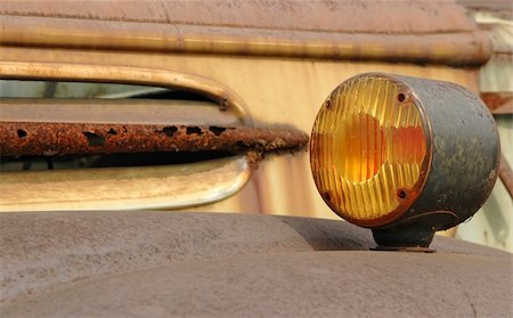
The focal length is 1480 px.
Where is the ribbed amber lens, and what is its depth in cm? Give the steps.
Location: (367, 149)
Endpoints: (363, 223), (373, 75)
Apparent span = √((373 − 363)² + (223 − 75)²) = 148 px
Physical span ≈ 10.2 cm
Depth = focal length × physical span / apparent span = 1480 × 10.2 / 148 = 102.0 cm
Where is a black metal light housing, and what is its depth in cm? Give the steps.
Location: (404, 155)
Endpoints: (310, 141), (497, 169)
Apparent span = √((497 − 310)² + (169 − 141)²) = 189 px
Physical span ≈ 13.1 cm
Depth = focal length × physical span / apparent span = 1480 × 13.1 / 189 = 102.6 cm
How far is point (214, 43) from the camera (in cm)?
125.0
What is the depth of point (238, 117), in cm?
124.9
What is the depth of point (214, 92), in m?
1.243
